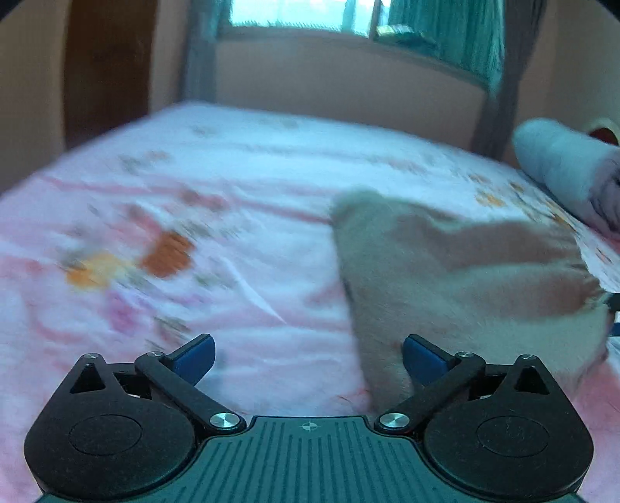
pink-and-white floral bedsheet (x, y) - (x=232, y=185)
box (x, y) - no box in this image
